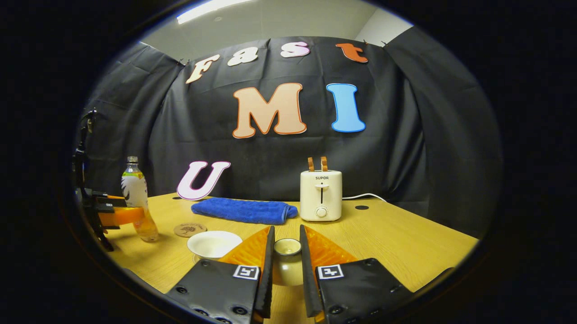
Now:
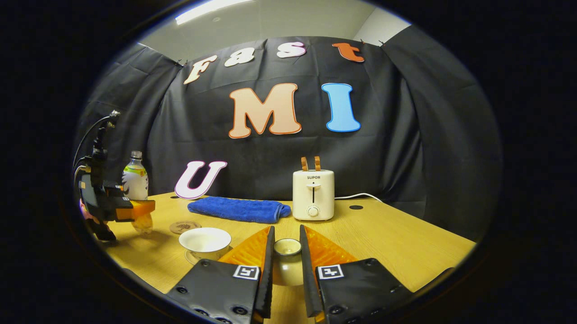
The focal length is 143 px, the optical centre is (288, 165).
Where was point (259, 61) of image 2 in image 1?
[263, 61]
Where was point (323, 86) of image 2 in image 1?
[328, 86]
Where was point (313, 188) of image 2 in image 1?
[321, 188]
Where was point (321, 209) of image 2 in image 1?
[329, 209]
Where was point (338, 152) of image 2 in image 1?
[343, 152]
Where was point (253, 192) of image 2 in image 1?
[257, 192]
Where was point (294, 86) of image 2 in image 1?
[298, 86]
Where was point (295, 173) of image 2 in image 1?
[302, 174]
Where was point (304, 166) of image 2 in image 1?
[311, 167]
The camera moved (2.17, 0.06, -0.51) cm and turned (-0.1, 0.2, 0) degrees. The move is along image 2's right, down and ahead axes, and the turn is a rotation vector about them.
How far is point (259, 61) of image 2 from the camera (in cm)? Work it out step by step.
Same point in image 1: (263, 61)
Lens distortion: too large to triangulate
Depth by eye ≈ 69.2 cm
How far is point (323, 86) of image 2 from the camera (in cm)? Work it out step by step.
Same point in image 1: (328, 86)
Lens distortion: too large to triangulate
Depth by eye ≈ 64.6 cm
